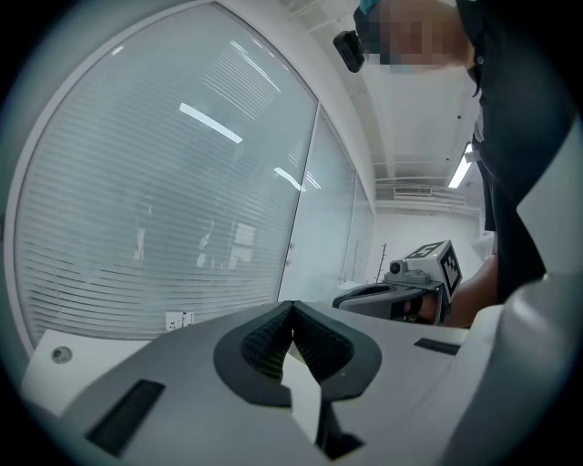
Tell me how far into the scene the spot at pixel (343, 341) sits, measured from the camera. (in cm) 5.4 cm
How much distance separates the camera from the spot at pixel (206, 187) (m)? 0.403 m
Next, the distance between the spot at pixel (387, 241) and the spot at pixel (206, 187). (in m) 3.785 m
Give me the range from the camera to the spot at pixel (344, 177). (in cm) 135.0 cm
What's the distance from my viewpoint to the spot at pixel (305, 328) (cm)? 8.2 cm
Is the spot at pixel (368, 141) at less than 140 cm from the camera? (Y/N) N
